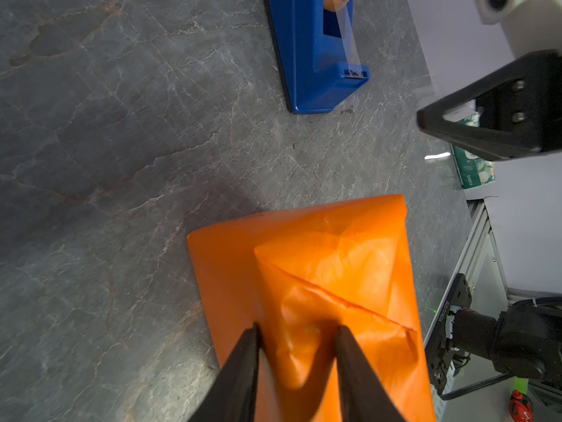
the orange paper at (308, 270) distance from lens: 8 cm
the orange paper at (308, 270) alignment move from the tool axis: right 1 cm, then up 3 cm
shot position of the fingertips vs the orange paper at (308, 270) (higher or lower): lower
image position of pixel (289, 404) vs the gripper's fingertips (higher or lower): lower
